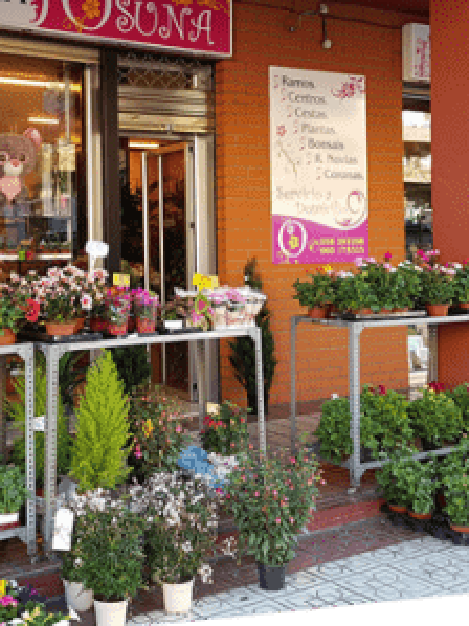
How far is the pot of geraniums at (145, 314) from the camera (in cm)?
500.4
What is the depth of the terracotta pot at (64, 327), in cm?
464.1
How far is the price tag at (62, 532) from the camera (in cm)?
409.4
